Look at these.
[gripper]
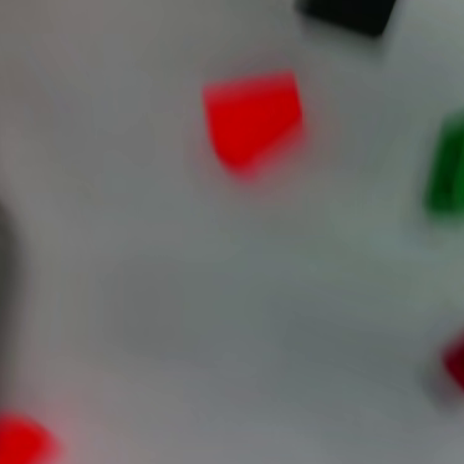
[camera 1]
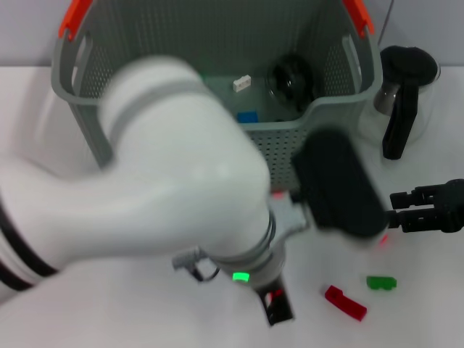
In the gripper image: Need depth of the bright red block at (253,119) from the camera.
around 24.9 cm
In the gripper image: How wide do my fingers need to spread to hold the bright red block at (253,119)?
around 3.2 cm
